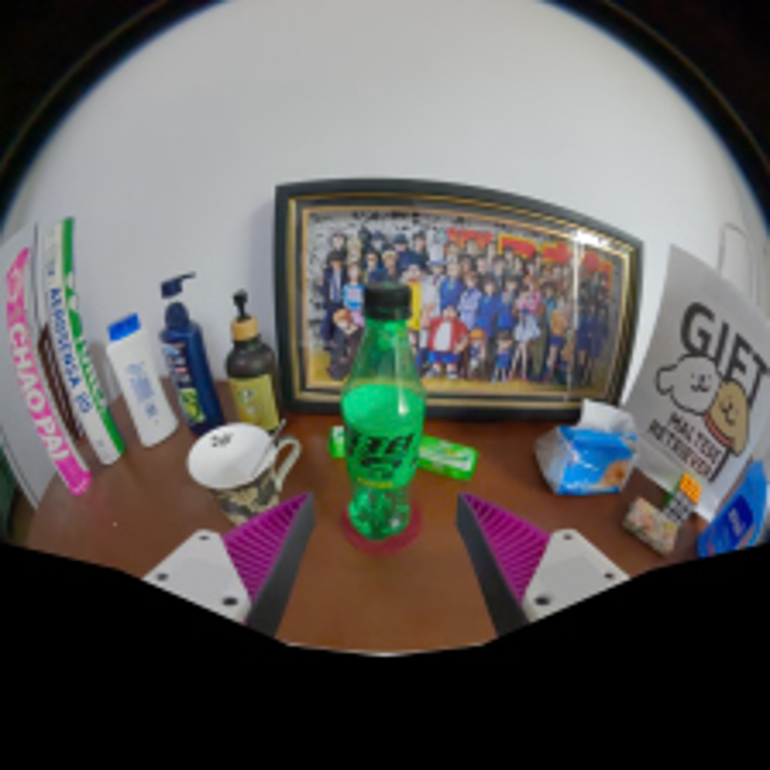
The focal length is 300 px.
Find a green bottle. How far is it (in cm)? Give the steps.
Position in the image: (383, 397)
Opposite edges: (342, 410), (424, 410)
Size in pixels = 424 − 342 = 82 px
Physical size ≈ 5.7 cm
Distance from the camera = focal length × physical size / size in pixels = 300 × 5.7 / 82 = 20.9 cm
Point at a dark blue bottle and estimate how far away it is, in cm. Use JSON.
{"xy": [187, 359], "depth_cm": 34.2}
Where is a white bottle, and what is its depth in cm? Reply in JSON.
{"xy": [142, 400], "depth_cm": 34.2}
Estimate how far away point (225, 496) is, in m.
0.237
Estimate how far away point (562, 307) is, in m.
0.409
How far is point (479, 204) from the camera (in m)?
0.348
